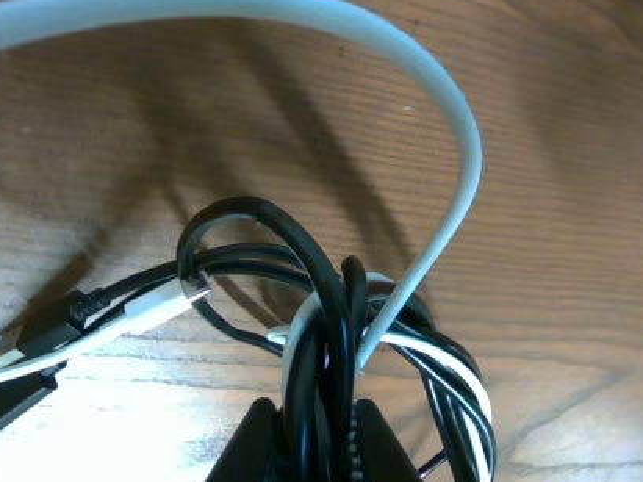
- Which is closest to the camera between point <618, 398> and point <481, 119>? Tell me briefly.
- Point <481, 119>, it seems.
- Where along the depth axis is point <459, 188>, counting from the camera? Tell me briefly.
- Around 230 mm.
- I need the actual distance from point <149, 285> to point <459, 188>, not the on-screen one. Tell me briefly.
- Looks like 139 mm.
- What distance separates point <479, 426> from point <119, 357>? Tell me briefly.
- Approximately 124 mm.
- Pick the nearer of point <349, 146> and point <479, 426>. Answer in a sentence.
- Point <479, 426> is the nearer one.
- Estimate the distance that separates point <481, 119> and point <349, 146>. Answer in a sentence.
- They're about 70 mm apart.
